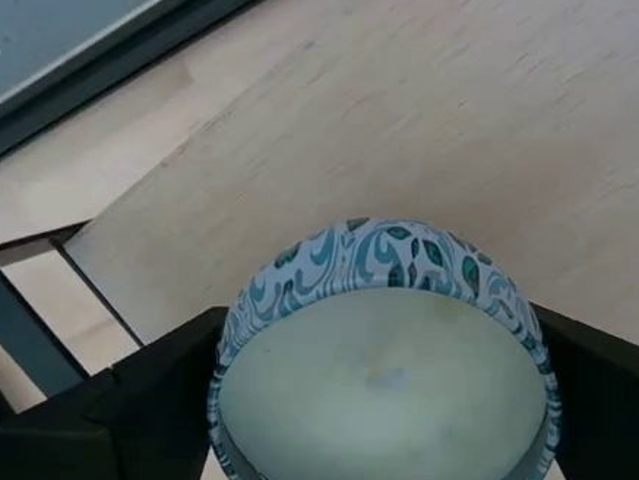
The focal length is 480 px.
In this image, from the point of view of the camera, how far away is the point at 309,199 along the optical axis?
0.264 m

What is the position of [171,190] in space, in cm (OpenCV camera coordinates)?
(-8.5, -2.8, 27.3)

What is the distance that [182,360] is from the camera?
79 millimetres

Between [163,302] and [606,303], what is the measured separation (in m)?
0.257

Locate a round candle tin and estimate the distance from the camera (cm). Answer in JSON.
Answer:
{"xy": [383, 372], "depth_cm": 8.7}

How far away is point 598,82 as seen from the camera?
230mm

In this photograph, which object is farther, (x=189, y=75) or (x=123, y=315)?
(x=123, y=315)

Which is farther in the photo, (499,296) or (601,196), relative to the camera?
(601,196)

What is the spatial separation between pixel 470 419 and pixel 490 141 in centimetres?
18.8

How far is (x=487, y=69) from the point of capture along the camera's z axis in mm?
235

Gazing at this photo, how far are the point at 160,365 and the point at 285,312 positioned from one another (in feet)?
0.072

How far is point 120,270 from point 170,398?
23.7 cm

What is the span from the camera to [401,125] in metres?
0.247

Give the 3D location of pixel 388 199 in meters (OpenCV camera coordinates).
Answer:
(0.037, -0.022, 0.258)

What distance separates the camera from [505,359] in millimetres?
82

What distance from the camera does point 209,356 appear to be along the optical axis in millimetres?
91

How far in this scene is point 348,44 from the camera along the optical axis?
240 mm

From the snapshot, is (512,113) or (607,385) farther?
(512,113)
